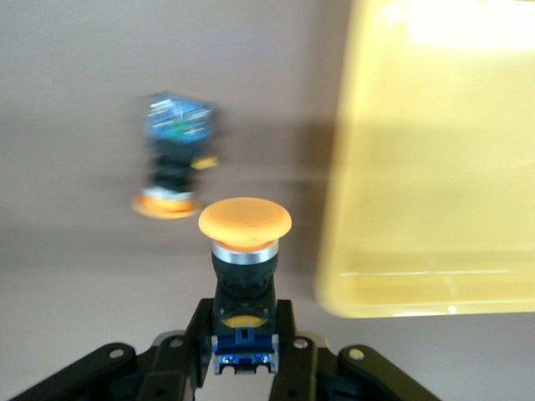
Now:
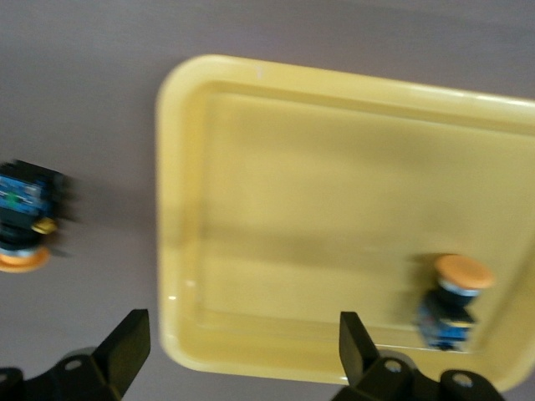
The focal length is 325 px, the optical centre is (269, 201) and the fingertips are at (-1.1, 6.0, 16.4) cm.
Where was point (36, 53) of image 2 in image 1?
out of view
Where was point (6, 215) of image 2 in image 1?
[166, 150]
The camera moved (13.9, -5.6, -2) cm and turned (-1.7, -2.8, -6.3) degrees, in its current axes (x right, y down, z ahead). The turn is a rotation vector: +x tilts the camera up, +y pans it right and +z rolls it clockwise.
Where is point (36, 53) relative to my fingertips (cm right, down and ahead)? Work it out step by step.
Match in image 1: out of view, so can't triangulate
Depth ≈ 21.0 cm
Right of the camera ≈ -15.3 cm
Down from the camera ≈ -9.8 cm
Offset = (right, down, depth) - fingertips = (-15.3, -9.8, 21.0) - (-1.1, 6.0, 16.4) = (-14.2, -15.8, 4.6) cm
Between the fingers? no
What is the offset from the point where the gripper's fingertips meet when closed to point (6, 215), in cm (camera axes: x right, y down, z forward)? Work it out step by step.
Match in image 1: (166, 150)
Lens distortion: small
Without the rotation = (166, 150) rotated by (1.7, 2.8, 6.3) degrees = (189, 131)
Shift in x = 189 - 6 = 183 px
Pixels from centre = 189 - 269 = -80 px
Depth = (focal length × move right - pixels from centre × move ahead) / shift = (325 × 13.9 - (-80) × (-2)) / 183 = (4517.5 - 160) / 183 = 4357.5 / 183 = 23.8 cm
Right of the camera ≈ -19.6 cm
Down from the camera ≈ 1.1 cm
Offset = (right, down, depth) - fingertips = (-19.6, 1.1, 23.8) - (-1.1, 6.0, 16.4) = (-18.5, -4.9, 7.4) cm
Between the fingers? no
